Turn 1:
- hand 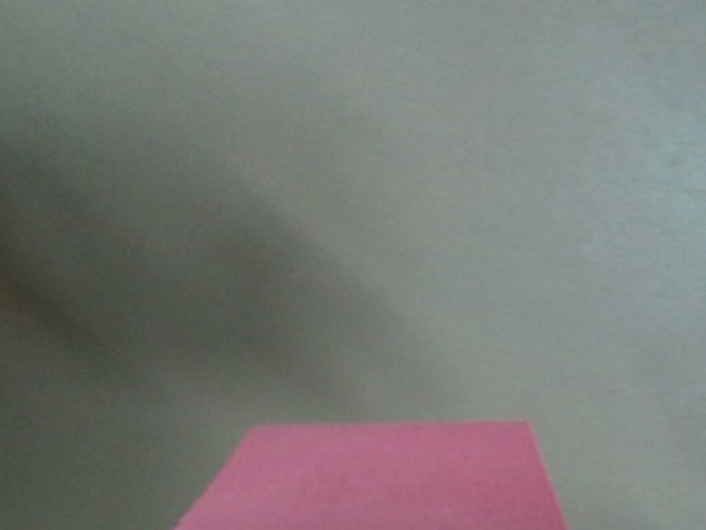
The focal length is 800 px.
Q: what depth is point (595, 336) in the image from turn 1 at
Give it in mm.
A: 296mm
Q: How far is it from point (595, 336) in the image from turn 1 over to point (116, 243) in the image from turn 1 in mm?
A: 185mm
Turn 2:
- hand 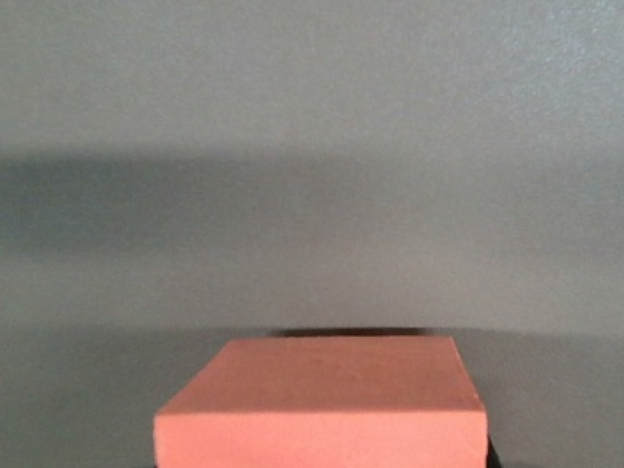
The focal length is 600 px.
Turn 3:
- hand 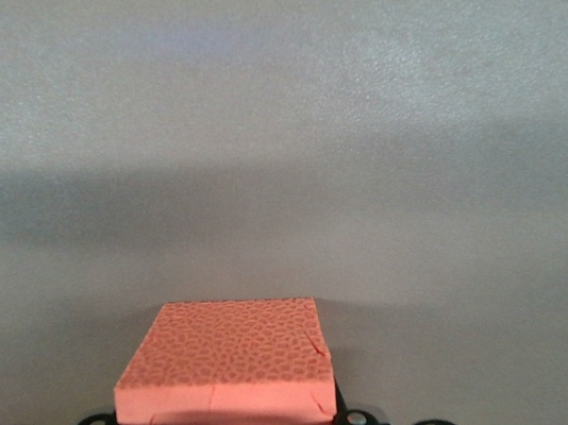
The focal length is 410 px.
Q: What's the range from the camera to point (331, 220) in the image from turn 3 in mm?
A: 155mm
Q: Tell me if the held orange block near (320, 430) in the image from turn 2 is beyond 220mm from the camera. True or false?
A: false
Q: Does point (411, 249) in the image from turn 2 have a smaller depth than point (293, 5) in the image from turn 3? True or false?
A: false
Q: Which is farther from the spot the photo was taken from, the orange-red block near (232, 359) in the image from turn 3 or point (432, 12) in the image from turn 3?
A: point (432, 12) in the image from turn 3
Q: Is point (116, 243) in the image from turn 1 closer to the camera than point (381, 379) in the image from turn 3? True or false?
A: false
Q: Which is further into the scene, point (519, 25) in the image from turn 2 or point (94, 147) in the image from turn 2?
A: point (94, 147) in the image from turn 2
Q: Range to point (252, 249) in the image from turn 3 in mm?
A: 156mm
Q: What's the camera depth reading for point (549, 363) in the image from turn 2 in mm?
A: 175mm
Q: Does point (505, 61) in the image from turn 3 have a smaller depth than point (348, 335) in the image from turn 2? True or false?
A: true
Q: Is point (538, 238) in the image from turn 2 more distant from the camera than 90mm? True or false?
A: true
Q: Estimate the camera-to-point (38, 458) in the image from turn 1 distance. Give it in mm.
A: 335mm
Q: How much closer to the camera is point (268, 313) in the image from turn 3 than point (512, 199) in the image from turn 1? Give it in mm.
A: 145mm
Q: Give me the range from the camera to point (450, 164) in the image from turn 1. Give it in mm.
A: 293mm
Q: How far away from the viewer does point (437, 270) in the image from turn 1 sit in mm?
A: 301mm
